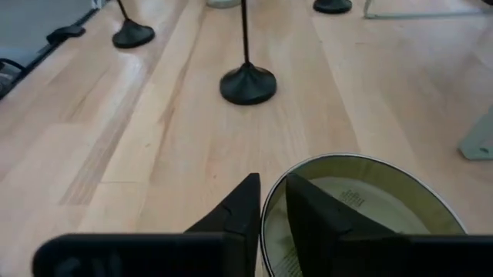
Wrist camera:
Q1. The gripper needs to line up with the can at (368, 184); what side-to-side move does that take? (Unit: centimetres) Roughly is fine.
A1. Right by 5 centimeters.

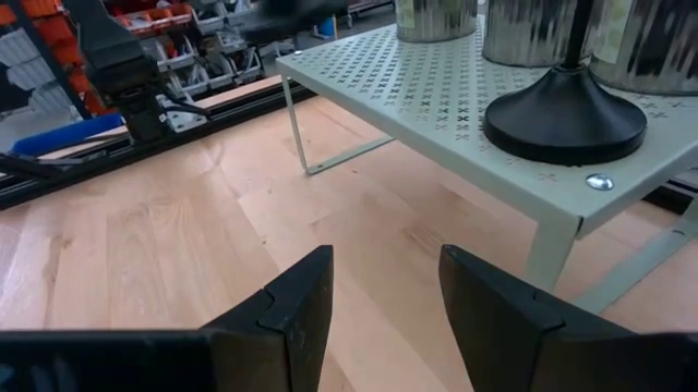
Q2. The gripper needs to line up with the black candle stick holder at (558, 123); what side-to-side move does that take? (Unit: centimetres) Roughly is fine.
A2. Right by 8 centimeters.

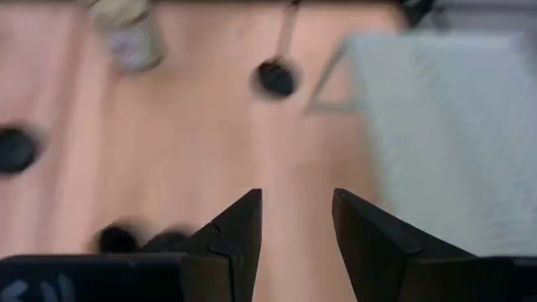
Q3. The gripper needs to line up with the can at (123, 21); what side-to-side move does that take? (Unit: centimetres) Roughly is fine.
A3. Left by 18 centimeters.

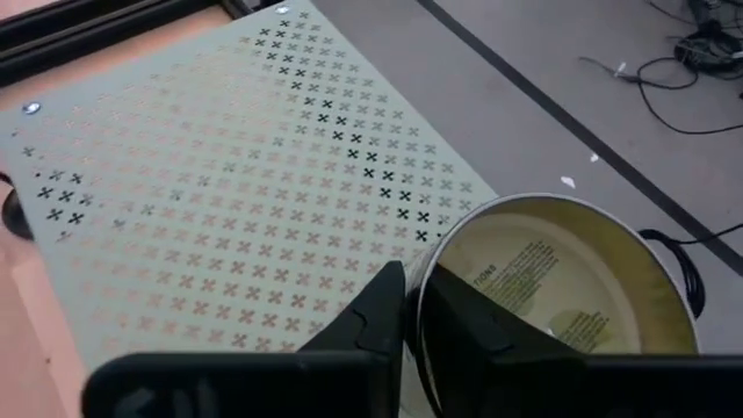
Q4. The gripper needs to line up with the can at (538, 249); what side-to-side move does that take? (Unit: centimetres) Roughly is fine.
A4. Right by 4 centimeters.

